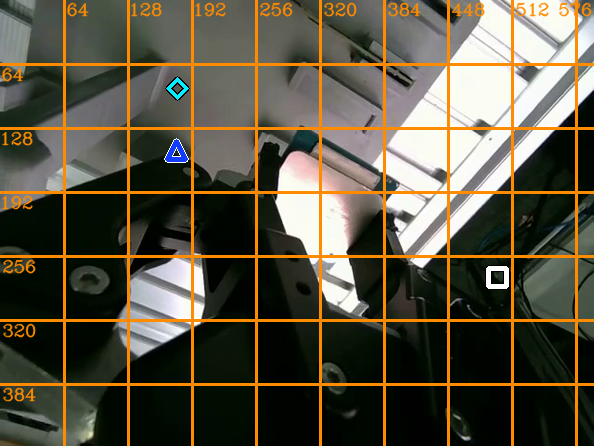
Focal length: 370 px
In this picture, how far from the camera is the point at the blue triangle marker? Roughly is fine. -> It's roughly 247 millimetres from the lens.
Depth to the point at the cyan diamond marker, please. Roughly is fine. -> Estimated at 226 millimetres.
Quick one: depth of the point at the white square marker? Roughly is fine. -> Its depth is about 1296 millimetres.
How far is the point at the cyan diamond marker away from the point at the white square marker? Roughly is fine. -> About 1358 millimetres apart.
